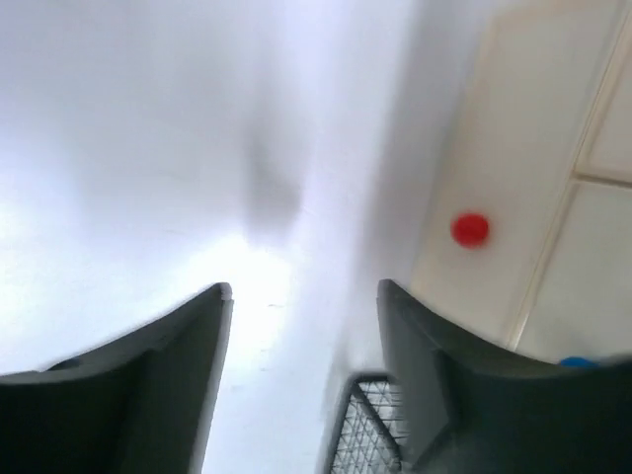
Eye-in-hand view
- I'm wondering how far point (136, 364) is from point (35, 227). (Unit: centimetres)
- Roughly 15.5 cm.
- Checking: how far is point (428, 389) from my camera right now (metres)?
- Roughly 0.086 m.
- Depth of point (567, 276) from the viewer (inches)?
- Roughly 6.5 in.
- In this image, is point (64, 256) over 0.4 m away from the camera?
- No.
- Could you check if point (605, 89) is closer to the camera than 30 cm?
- Yes.
